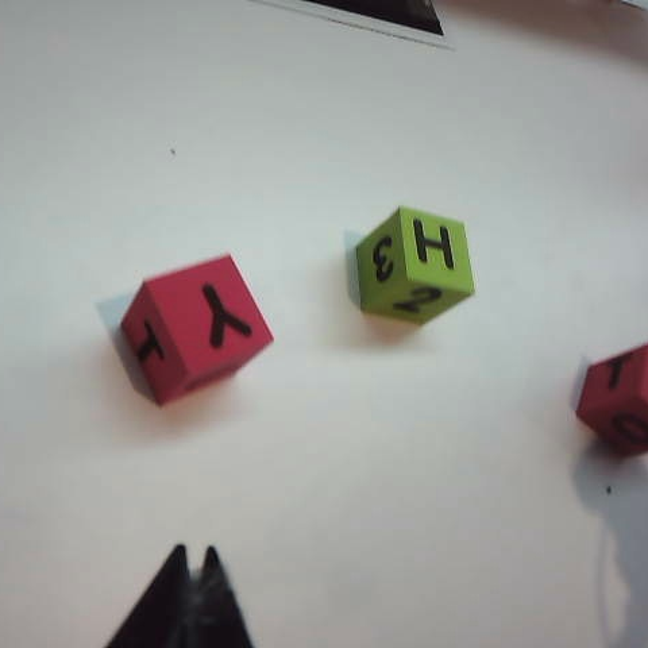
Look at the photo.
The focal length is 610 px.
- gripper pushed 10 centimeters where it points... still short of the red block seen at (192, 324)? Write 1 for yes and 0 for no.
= 1
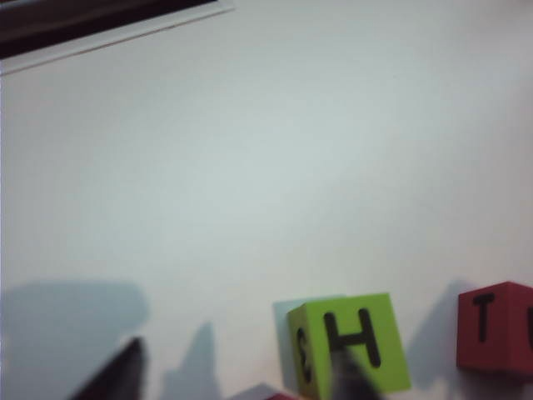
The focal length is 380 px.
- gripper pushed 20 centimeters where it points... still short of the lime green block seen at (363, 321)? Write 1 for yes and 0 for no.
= 0
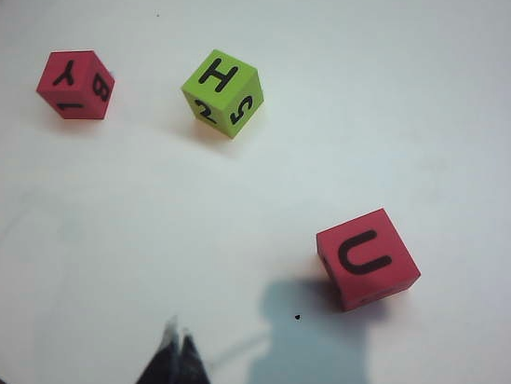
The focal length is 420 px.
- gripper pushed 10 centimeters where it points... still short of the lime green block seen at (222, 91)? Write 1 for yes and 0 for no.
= 1
